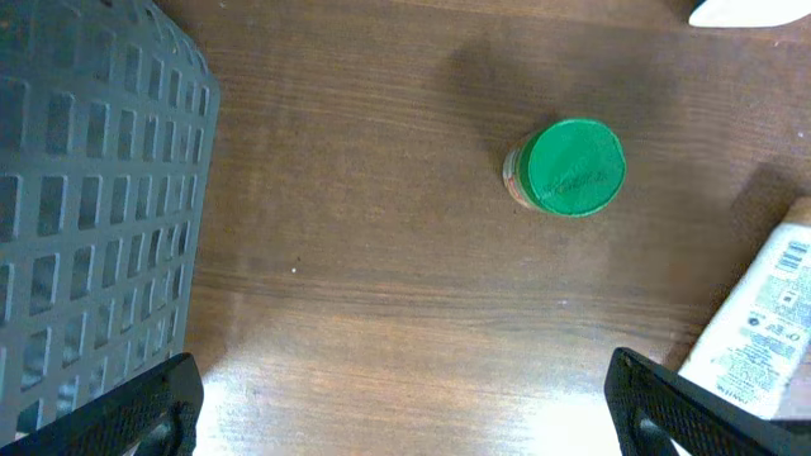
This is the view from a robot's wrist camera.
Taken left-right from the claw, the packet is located 11.6 inches right.
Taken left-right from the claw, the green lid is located 4.4 inches right.
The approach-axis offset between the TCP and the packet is 7.9 inches.
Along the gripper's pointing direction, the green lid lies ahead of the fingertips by 7.8 inches.
